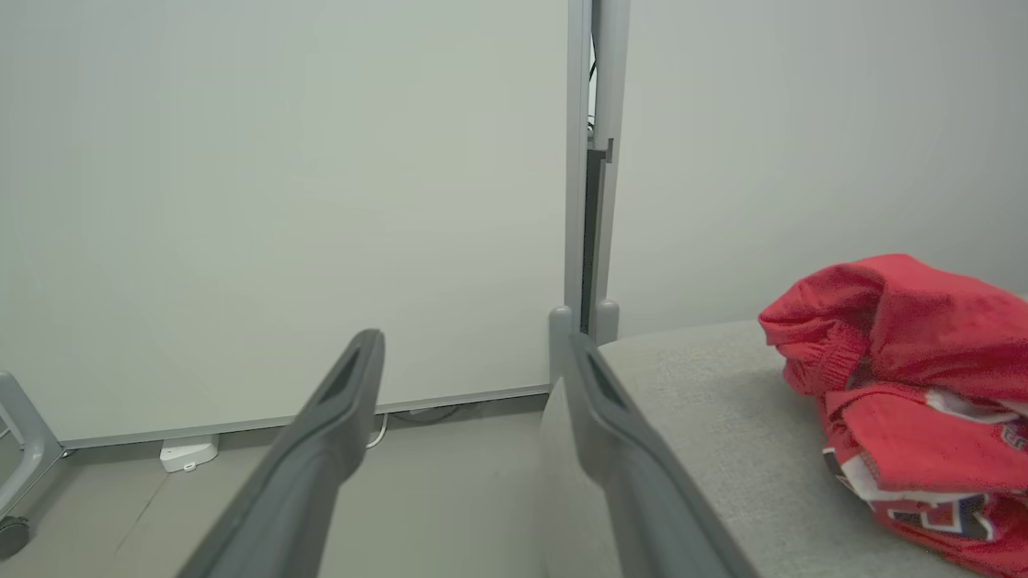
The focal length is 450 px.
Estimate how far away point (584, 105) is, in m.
0.602
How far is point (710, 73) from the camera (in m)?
0.587
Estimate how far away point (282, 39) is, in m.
0.533
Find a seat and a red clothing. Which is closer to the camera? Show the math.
Seat: at (719, 436), depth ≈ 31.8 cm
Red clothing: at (921, 408), depth ≈ 21.7 cm
Compare the depths: 21.7 < 31.8
Closer: red clothing
